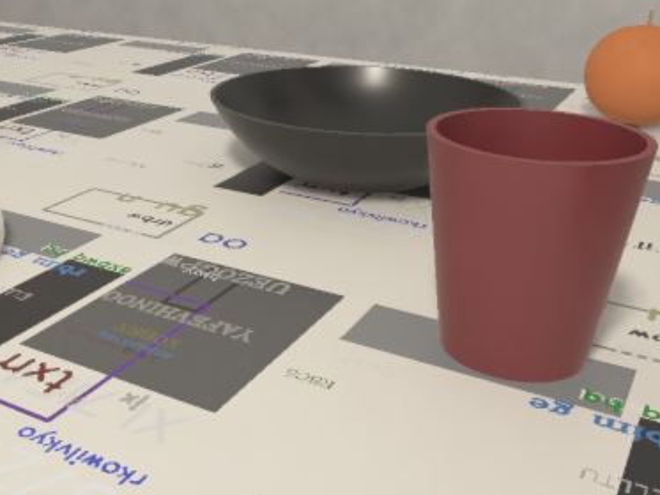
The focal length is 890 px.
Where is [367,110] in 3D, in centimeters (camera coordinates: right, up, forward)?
(2.4, 9.2, 59.3)

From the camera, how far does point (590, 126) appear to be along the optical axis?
13.18 inches

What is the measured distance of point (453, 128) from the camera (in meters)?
0.334

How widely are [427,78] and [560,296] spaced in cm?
31.4

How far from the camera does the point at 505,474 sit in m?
0.269

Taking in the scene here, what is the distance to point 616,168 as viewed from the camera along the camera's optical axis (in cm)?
28.2

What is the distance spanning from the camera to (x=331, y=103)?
0.592 metres

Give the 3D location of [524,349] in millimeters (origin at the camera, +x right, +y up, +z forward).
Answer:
(64, -34, 312)

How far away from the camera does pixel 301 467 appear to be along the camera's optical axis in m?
0.264

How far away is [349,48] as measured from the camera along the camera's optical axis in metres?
1.166

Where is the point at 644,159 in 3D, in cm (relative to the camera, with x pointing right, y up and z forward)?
(9.7, 2.8, 28.9)

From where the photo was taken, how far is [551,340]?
0.310m

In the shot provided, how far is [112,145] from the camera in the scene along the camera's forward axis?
563 mm
